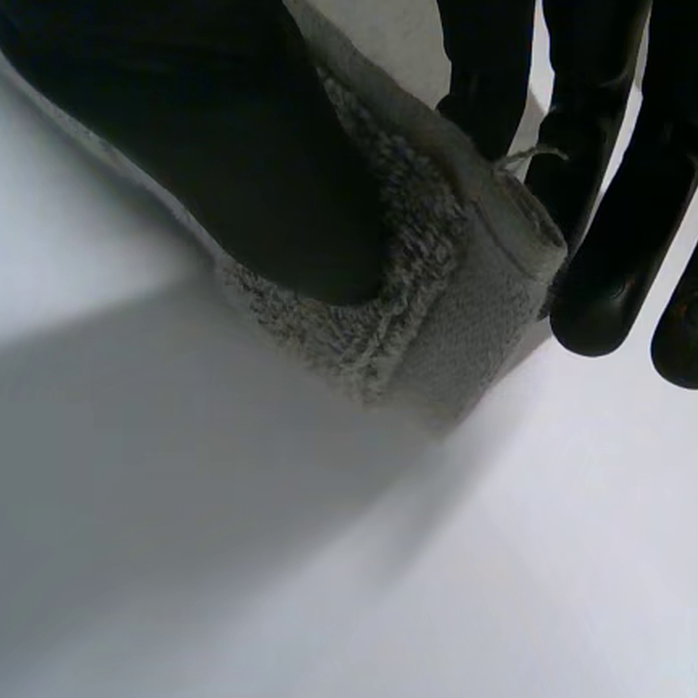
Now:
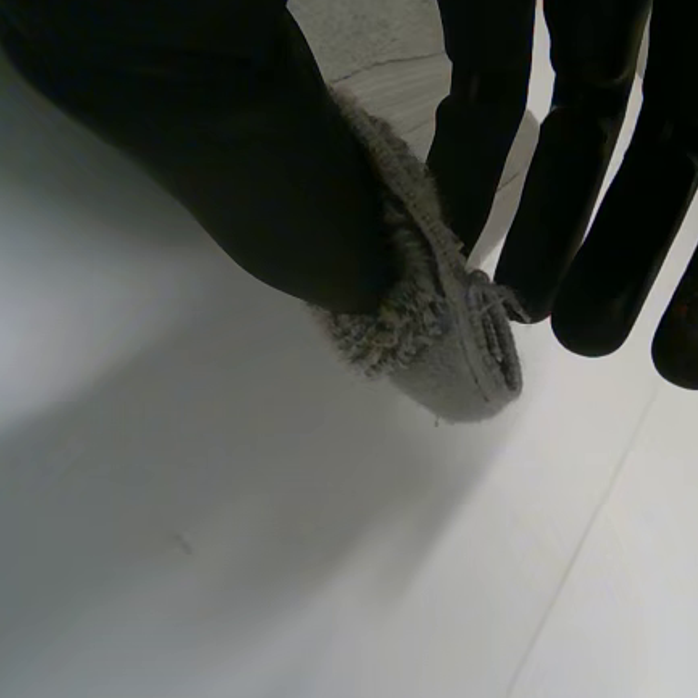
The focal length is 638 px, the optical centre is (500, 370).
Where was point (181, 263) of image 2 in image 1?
[294, 427]
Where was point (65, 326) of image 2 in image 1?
[173, 518]
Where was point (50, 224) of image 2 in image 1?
[162, 389]
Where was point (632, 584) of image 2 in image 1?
out of view
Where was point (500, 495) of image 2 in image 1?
[609, 686]
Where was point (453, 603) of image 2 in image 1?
out of view
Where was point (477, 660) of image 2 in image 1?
out of view
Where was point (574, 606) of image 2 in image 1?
out of view
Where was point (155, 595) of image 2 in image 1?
out of view
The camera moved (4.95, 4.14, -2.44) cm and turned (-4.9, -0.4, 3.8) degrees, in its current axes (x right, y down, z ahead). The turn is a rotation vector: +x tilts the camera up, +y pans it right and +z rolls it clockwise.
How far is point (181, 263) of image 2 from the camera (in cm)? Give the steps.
In image 1: (294, 427)
Lens distortion: small
With the camera's turn undone = (294, 427) rotated by (4.9, 0.4, -3.8) degrees = (302, 386)
Parallax in y = 386 - 263 = 123 px
Pixels from centre = 386 - 370 = 16 px
Depth = (focal length · move down - pixels from centre · move ahead) / parallax = (638 · 4.14 - 16 · (-2.44)) / 123 = (2641.32 - (-39.04)) / 123 = 2680.36 / 123 = 21.8 cm
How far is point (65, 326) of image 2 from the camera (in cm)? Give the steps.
In image 1: (173, 518)
Lens distortion: small
With the camera's turn undone = (173, 518) rotated by (4.9, 0.4, -3.8) degrees = (193, 482)
Parallax in y = 482 - 326 = 156 px
Pixels from centre = 482 - 370 = 112 px
Depth = (focal length · move down - pixels from centre · move ahead) / parallax = (638 · 4.14 - 112 · (-2.44)) / 156 = (2641.32 - (-273.28)) / 156 = 2914.6 / 156 = 18.7 cm
